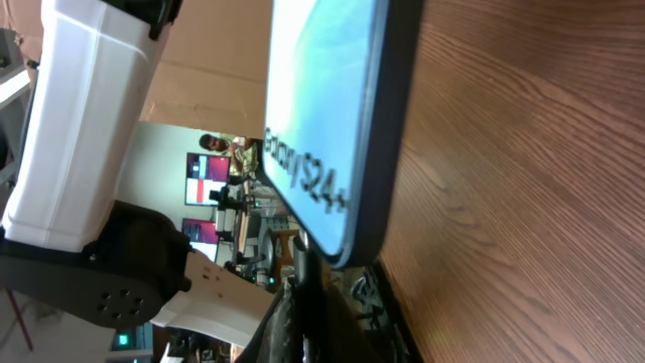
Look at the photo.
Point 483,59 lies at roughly 39.1 centimeters from the camera.
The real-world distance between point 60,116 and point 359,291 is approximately 50.8 centimeters.
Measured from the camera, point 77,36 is 18.5 centimeters away.
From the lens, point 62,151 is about 21.1 centimeters away.
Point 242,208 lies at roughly 292.8 centimeters from the camera.
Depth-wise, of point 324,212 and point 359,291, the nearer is point 324,212.
